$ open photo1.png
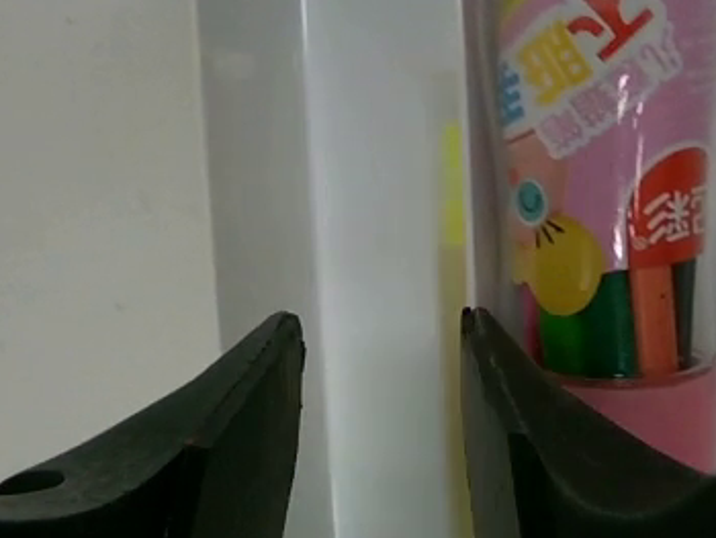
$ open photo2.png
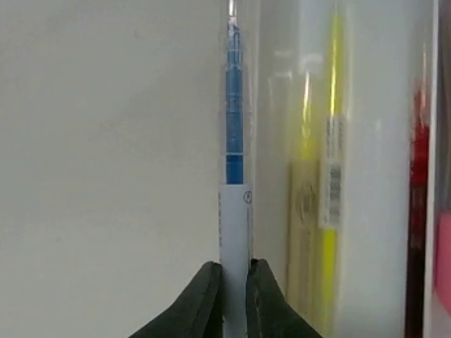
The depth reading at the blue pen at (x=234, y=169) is fourteen centimetres.
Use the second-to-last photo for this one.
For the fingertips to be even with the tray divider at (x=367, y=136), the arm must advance seven centimetres.
